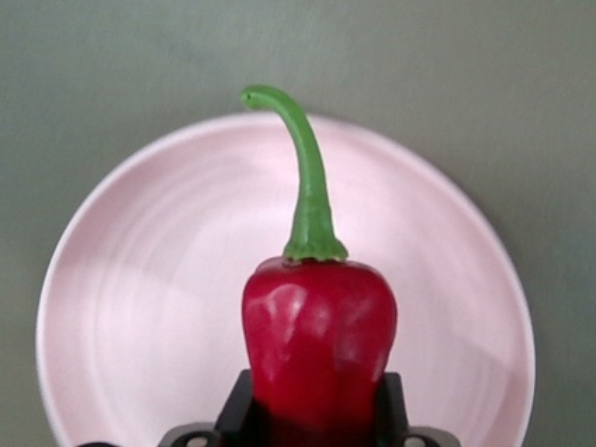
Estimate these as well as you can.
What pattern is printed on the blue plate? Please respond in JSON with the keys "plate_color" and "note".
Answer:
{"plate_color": "pink", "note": "The plate is not blue; it is pale pink, and no printed pattern is visible on it."}
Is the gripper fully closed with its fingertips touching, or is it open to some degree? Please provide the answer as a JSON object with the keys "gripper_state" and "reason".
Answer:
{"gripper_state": "partly open", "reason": "The two black fingers are apart, with the object's body between them."}
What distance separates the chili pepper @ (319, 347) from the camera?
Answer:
about 12 cm
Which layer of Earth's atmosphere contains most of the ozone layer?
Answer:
The stratosphere.
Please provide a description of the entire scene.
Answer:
A glossy red pepper with a long, curved green stem appears between two black gripper fingers at the bottom of the image. Behind it is a round, pale pink plate resting on a plain grey surface.
